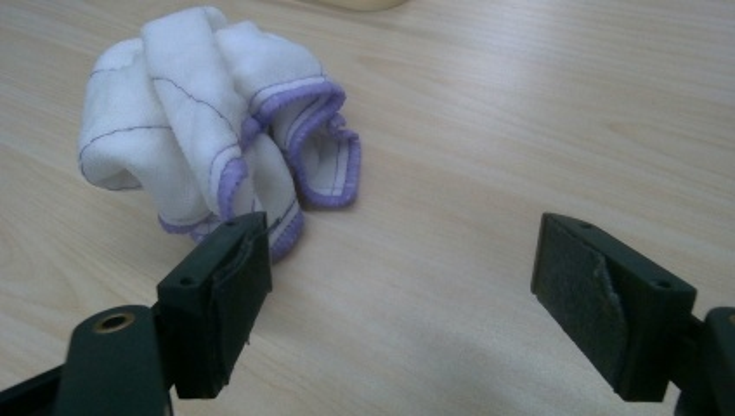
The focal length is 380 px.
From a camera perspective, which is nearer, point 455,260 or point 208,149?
point 208,149

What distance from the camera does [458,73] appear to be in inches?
8.74

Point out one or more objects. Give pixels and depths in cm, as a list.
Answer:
- cloth (215, 137): 12.3 cm

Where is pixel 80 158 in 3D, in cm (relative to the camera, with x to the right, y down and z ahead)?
(-10.2, -1.8, 13.3)

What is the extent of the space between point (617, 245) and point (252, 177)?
11.8cm

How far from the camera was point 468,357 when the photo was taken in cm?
13.6

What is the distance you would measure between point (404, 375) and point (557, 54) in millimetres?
206

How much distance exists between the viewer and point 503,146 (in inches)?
7.46

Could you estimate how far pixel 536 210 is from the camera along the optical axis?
0.168 meters

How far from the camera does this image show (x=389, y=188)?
0.180 metres

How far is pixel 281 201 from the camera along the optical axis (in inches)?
6.12

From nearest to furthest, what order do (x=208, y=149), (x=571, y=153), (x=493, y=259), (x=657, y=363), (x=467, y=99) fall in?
1. (x=657, y=363)
2. (x=208, y=149)
3. (x=493, y=259)
4. (x=571, y=153)
5. (x=467, y=99)

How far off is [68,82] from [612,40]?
346mm

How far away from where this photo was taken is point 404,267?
6.19 inches

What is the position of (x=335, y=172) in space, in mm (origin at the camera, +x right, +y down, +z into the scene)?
(-15, -18, 182)

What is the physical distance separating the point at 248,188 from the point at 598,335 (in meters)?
0.102

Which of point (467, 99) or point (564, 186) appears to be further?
point (467, 99)

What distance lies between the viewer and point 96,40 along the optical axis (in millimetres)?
267
